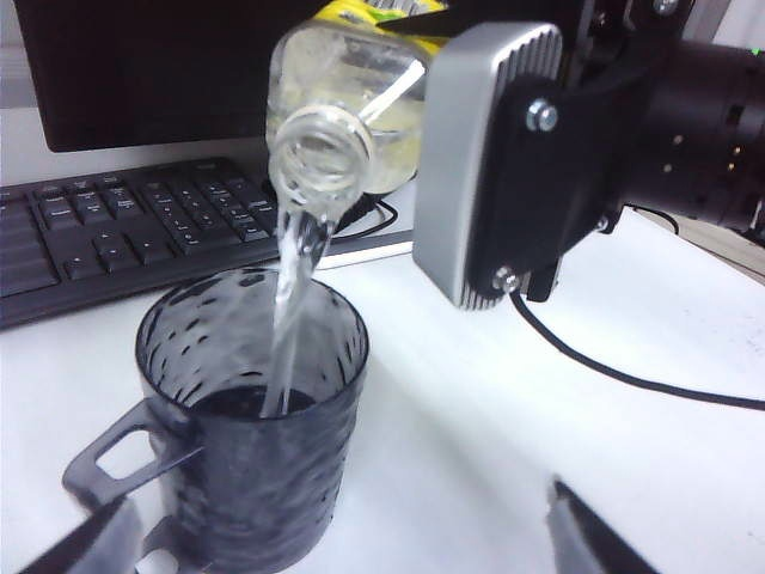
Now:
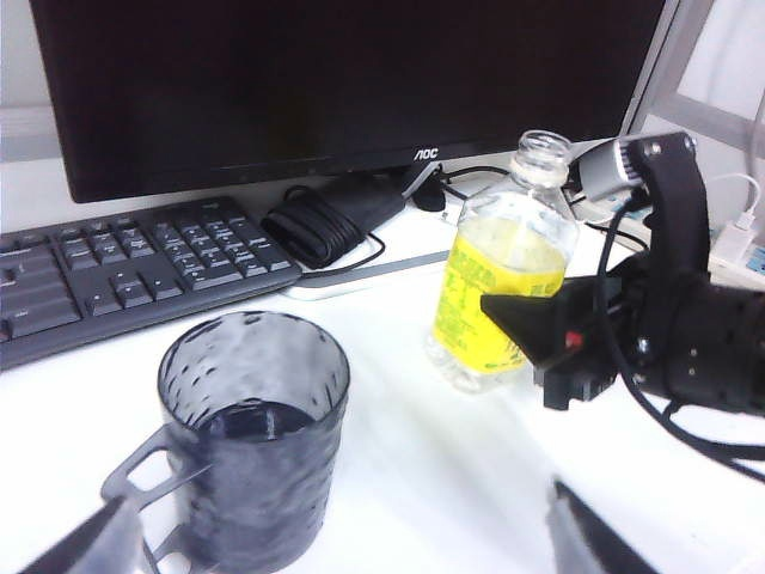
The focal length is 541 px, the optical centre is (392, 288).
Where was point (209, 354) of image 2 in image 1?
[201, 319]
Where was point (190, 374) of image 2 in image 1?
[178, 342]
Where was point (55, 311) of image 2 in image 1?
[31, 273]
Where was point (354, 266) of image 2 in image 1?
[364, 233]
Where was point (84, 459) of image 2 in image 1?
[59, 440]
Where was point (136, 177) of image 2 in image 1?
[122, 124]
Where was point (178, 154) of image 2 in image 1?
[169, 100]
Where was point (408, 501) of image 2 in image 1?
[428, 491]
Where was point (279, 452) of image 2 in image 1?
[283, 434]
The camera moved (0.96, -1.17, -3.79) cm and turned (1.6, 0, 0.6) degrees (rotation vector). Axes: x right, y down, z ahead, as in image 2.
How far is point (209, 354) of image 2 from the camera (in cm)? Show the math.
Same point in image 1: (201, 319)
Lens distortion: small
Corrected for the turn = (201, 319) rotated by (-1.6, 0, -0.6) degrees = (201, 336)
Disparity in y = 336 - 354 = -18 px
Pixels from centre = 336 - 288 = 48 px
Depth = (focal length × move down - pixels from centre × move ahead) / disparity = (541 × (-1.17) - 48 × (-3.79)) / (-18) = (-632.97 - (-181.92)) / (-18) = -451.05 / (-18) = 25.1 cm
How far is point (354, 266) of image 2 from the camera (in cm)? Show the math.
Same point in image 1: (364, 233)
Lens distortion: small
Corrected for the turn = (364, 233) rotated by (-1.6, 0, -0.6) degrees = (364, 249)
Disparity in y = 249 - 266 = -17 px
Pixels from centre = 249 - 288 = -39 px
Depth = (focal length × move down - pixels from centre × move ahead) / disparity = (541 × (-1.17) - (-39) × (-3.79)) / (-17) = (-632.97 - 147.81) / (-17) = -780.78 / (-17) = 45.9 cm
